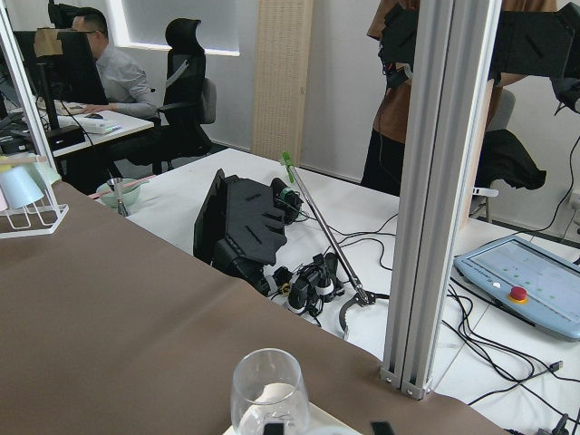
**I want to know how far point column 523, row 357 is from point column 412, row 202.
a. 74.0cm b. 49.5cm**
b. 49.5cm

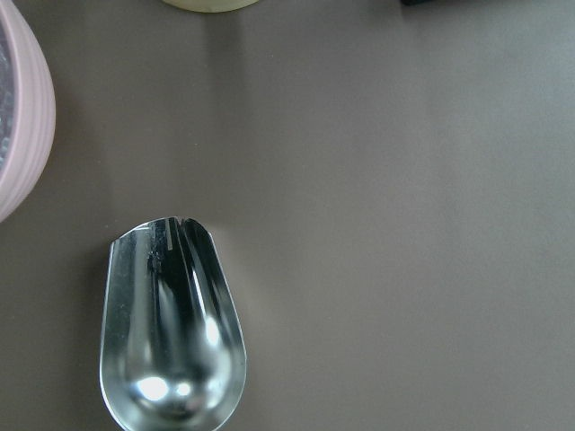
**I want to know how far point column 517, row 215 is from point column 18, row 176.
a. 15.1cm b. 7.1cm c. 32.1cm d. 68.3cm**
c. 32.1cm

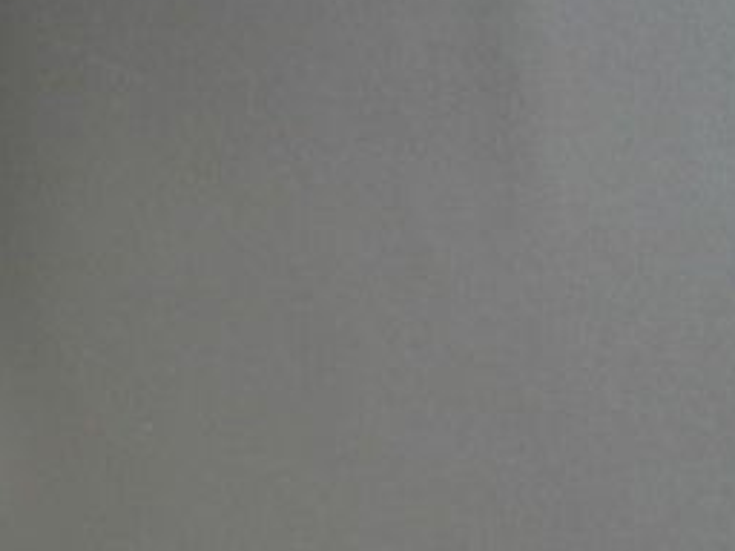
**I want to know how far point column 182, row 236 is from point column 630, row 489.
a. 12.7cm b. 35.8cm c. 7.6cm d. 21.3cm**
a. 12.7cm

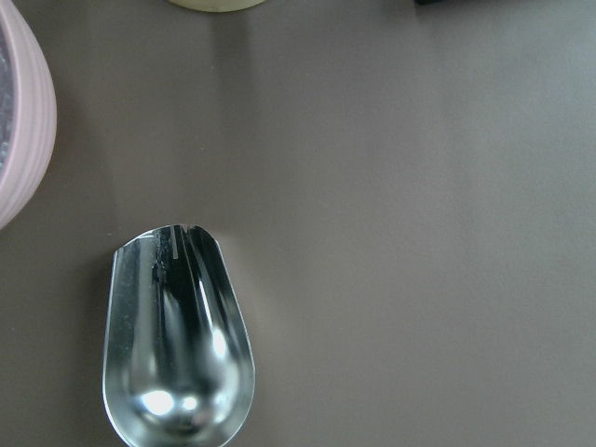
**I want to know how far point column 368, row 334 is from point column 263, row 64.
a. 42.1cm b. 20.3cm**
b. 20.3cm

